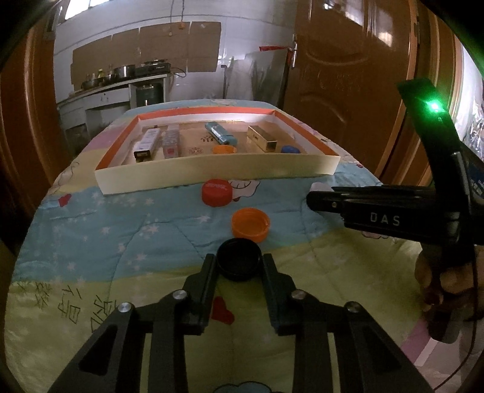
### Compute the norm of the vector from the orange-rimmed cardboard tray at 116,176 to the orange cap at 251,224. No need to be exact. Tell me briefly.
Roughly 142 mm.

### Ignore everything else; how wide is the red cap at 215,190? No need to be exact. Tell me briefly.
About 28 mm, judging by the image.

### ok so the red cap at 215,190 and the orange cap at 251,224, which one is further away from the camera in this shot
Tell me briefly.
The red cap, it's more distant.

